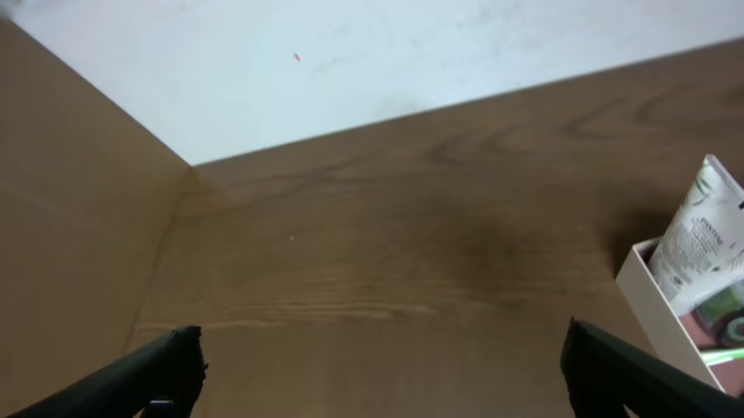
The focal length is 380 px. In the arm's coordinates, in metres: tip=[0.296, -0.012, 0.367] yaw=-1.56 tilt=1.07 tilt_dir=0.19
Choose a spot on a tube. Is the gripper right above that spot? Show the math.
Tube: at (700, 228)
Where the gripper would land: below the image
Gap right in the image ≈ 0.183 m
Gap up in the image ≈ 0.115 m
Image right, in the arm's axes = (cos(yaw), sin(yaw)) = (cos(-1.56), sin(-1.56)) = (0.011, -1.000)
Image up, in the arm's axes = (-sin(yaw), cos(yaw)) = (1.000, 0.011)
Move = gap right × image right + gap up × image up = 0.183 × (0.011, -1.000) + 0.115 × (1.000, 0.011) = (0.117, -0.182) m
New position = tip + move = (0.296, -0.012) + (0.117, -0.182) = (0.413, -0.194) m
Length of the move = √(0.117² + (-0.182)²) = 0.216 m
Lined up (within 0.02 m)? 0.216 ≥ 0.02, so no
